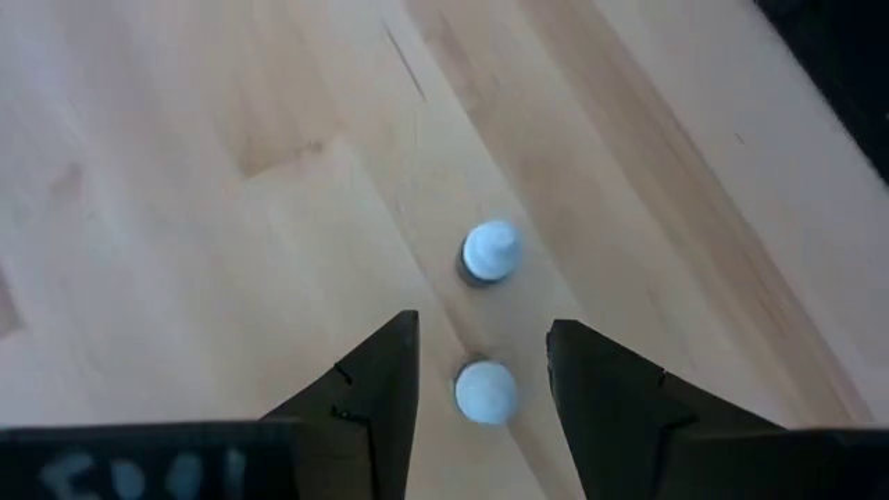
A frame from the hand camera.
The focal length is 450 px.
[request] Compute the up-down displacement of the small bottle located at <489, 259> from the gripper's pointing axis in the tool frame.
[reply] 0.8 centimeters up
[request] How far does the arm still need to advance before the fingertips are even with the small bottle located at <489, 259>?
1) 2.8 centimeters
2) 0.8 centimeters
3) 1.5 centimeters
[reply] 1
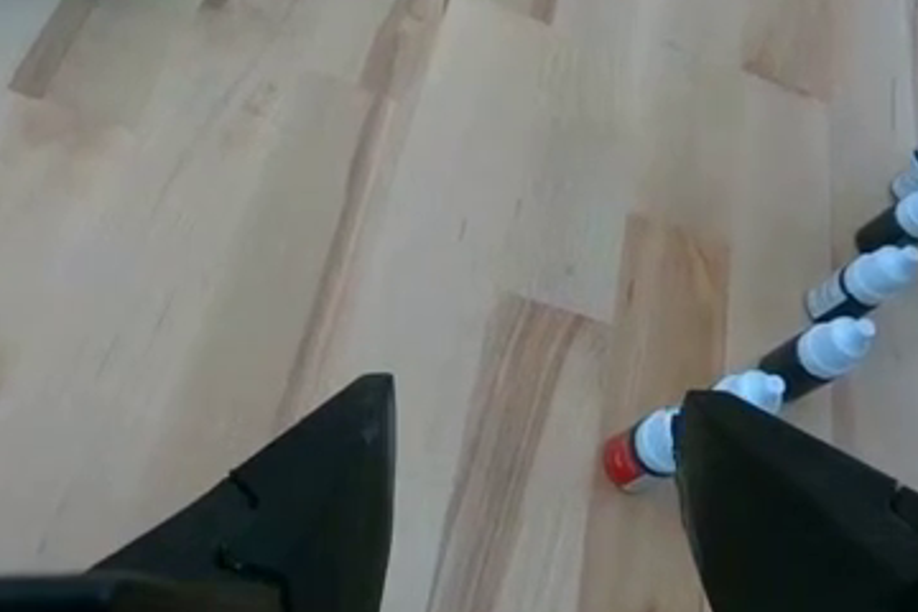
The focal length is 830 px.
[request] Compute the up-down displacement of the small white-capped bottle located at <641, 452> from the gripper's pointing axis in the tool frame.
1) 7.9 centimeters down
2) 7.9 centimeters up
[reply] 1
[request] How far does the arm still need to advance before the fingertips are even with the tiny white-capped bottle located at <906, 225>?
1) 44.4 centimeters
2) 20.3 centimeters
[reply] 2
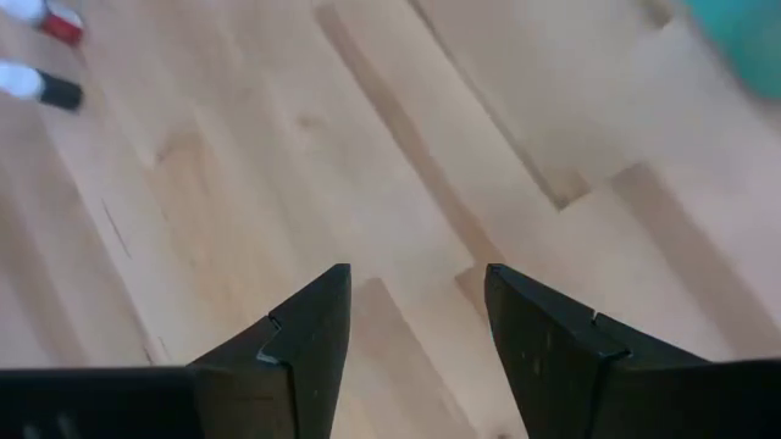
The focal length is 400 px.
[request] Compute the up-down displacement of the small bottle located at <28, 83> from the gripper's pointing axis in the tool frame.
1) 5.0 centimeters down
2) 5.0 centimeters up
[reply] 2
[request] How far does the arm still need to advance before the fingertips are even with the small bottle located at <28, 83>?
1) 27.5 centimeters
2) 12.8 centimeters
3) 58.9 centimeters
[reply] 2
